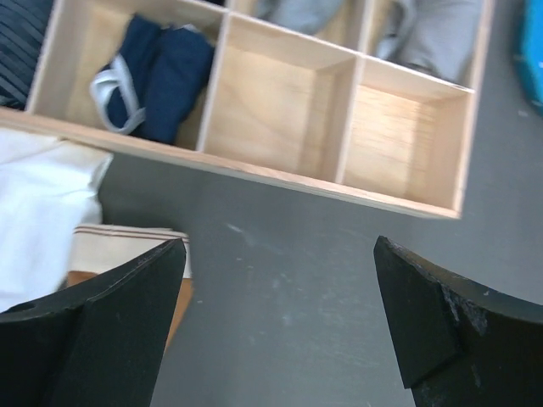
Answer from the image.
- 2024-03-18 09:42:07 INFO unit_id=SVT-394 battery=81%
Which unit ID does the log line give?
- SVT-394
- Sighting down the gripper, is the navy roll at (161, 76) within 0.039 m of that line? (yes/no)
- no
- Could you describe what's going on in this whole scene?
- A wooden tray divided into compartments sits on a dark grey surface, with folded or rolled fabric in some of its sections and others empty. More fabric, including a white piece, lies to the left. Two dark gripper fingers reach in from the bottom corners.
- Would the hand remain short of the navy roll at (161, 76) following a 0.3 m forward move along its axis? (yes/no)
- no
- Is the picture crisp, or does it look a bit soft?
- A bit soft and blurry
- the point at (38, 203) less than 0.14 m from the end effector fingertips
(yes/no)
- no
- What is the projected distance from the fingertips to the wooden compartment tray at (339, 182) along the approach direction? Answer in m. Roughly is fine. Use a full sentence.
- For the fingertips to be even with the wooden compartment tray at (339, 182), the arm must advance 0.10 m.
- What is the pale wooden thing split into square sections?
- A compartment tray or drawer organizer
